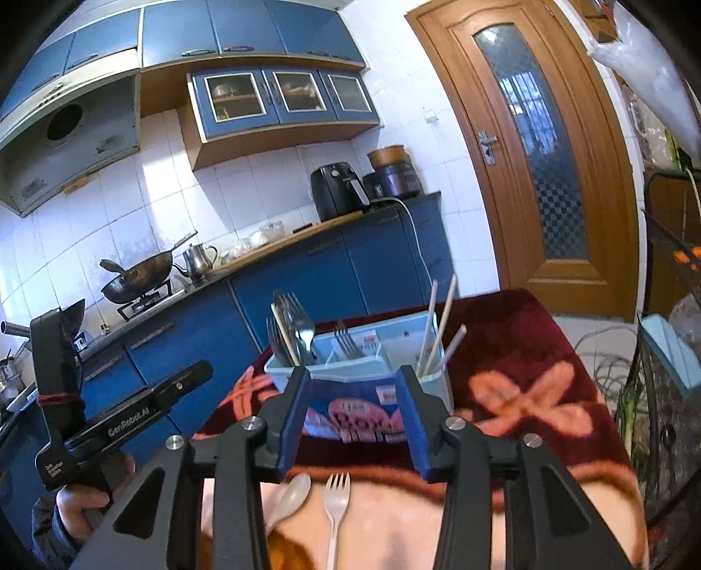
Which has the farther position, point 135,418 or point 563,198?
point 563,198

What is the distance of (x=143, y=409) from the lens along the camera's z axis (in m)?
0.12

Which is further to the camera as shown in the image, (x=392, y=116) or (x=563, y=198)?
(x=392, y=116)

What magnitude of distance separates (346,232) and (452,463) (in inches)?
39.68

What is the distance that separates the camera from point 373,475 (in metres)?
0.23

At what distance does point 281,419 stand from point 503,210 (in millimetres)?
1467

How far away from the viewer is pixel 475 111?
3.266ft

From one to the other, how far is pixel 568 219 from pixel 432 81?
1.01 meters

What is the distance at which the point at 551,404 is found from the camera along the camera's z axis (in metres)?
0.23

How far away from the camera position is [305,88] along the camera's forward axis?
3.425 ft

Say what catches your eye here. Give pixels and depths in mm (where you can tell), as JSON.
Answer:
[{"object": "white plastic fork", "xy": [337, 499], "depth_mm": 205}, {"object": "light blue utensil caddy", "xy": [431, 386]}, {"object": "white plastic spoon", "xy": [293, 491], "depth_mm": 225}, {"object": "dark red flowered cloth", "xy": [525, 350], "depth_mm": 303}, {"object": "wok", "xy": [135, 276], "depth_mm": 638}]

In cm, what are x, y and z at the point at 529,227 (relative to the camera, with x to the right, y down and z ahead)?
(91.3, -39.6, 112.1)

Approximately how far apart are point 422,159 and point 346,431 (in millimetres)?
1533

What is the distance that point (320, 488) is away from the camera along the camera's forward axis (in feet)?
0.74

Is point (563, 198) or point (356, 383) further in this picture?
point (563, 198)

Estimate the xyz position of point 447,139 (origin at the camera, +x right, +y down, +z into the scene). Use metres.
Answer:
(0.524, -0.898, 1.199)

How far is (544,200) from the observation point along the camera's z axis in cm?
99.3

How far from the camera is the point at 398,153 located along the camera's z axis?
51.38 inches
